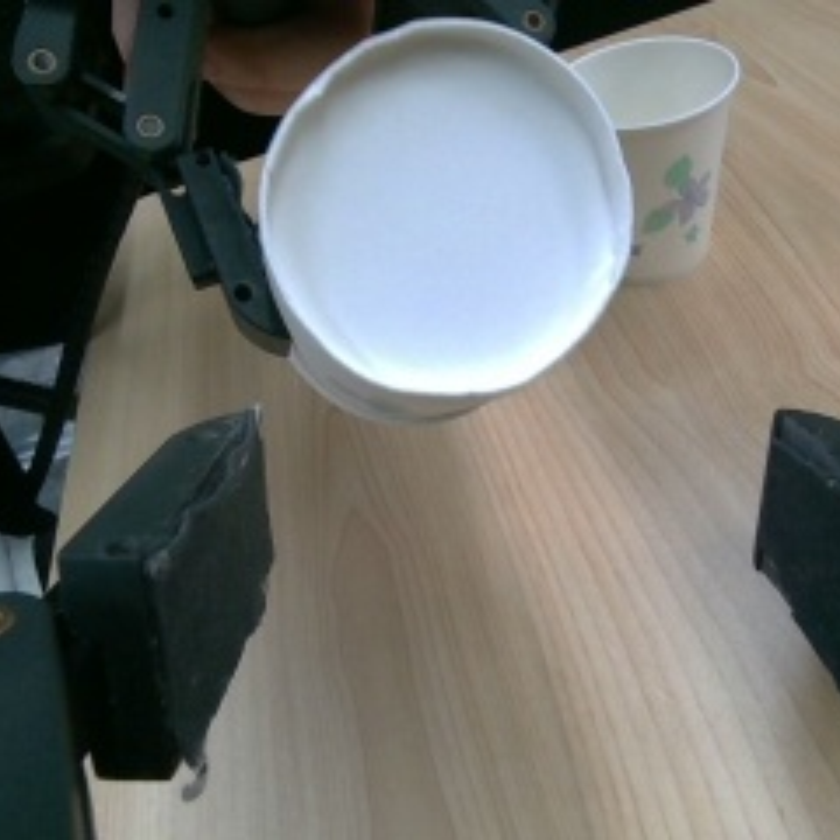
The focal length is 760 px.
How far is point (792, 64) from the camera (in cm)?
43.1
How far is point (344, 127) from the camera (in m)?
0.11
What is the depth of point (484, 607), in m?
0.25
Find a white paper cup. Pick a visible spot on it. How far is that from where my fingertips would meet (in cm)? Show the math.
Where the fingertips would meet: pixel (513, 464), depth: about 11.2 cm
White paper cup: pixel (446, 190), depth: about 11.7 cm
Forward = object depth - fingertip depth = 11.7 - 11.2 = 0.5 cm
Right of the fingertips: about -1.0 cm
Down from the fingertips: about -4.2 cm
Distance = sqrt(forward^2 + right^2 + down^2) = sqrt(0.5^2 + (-1.0)^2 + (-4.2)^2) = 4.3 cm
